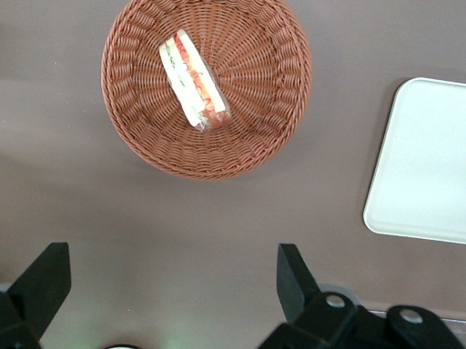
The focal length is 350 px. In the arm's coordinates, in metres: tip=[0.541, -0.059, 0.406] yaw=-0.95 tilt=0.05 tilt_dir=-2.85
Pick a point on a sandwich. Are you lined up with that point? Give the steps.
Sandwich: at (192, 81)
Spot straight below the gripper: (197, 115)
Error right in the image ≈ -0.003 m
Error up in the image ≈ 0.058 m
Image right, in the arm's axes = (cos(yaw), sin(yaw)) = (cos(-0.95), sin(-0.95)) = (0.582, -0.813)
Image up, in the arm's axes = (-sin(yaw), cos(yaw)) = (0.813, 0.582)
Move = error right × image right + error up × image up = -0.003 × (0.582, -0.813) + 0.058 × (0.813, 0.582) = (0.045, 0.036) m
Goal = tip + move = (0.541, -0.059) + (0.045, 0.036) = (0.586, -0.023) m
Length of the move = √(0.045² + 0.036²) = 0.058 m
Lined up (within 0.02 m)? 0.058 ≥ 0.02, so no
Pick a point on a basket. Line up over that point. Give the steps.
Basket: at (274, 23)
Spot straight below the gripper: (197, 115)
Error right in the image ≈ 0.110 m
Error up in the image ≈ 0.134 m
Image right, in the arm's axes = (cos(yaw), sin(yaw)) = (cos(-0.95), sin(-0.95)) = (0.582, -0.813)
Image up, in the arm's axes = (-sin(yaw), cos(yaw)) = (0.813, 0.582)
Move = error right × image right + error up × image up = 0.110 × (0.582, -0.813) + 0.134 × (0.813, 0.582) = (0.173, -0.011) m
Goal = tip + move = (0.541, -0.059) + (0.173, -0.011) = (0.714, -0.070) m
Length of the move = √(0.173² + (-0.011)²) = 0.173 m
Lined up to begin with (within 0.02 m)? 0.173 ≥ 0.02, so no
